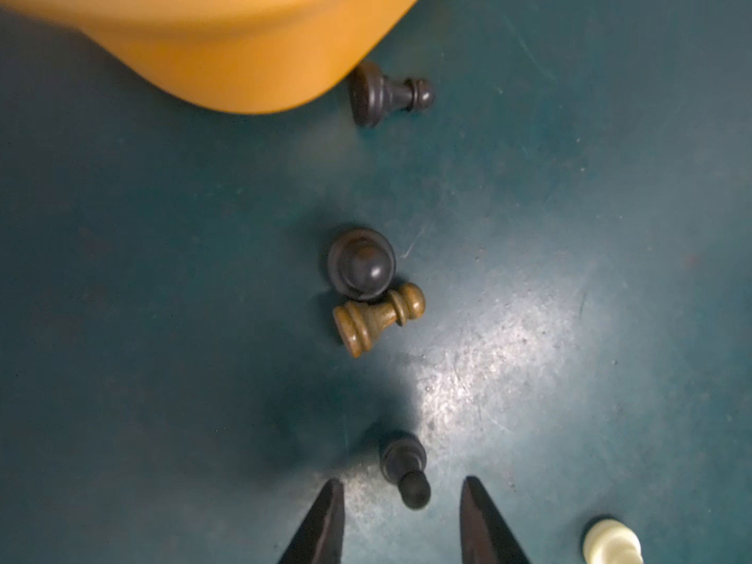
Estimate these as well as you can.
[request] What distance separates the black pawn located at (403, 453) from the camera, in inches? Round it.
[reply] About 4 in.
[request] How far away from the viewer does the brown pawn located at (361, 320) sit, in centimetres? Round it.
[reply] Roughly 10 cm.
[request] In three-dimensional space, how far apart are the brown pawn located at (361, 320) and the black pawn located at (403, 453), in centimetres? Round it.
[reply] My estimate is 4 cm.
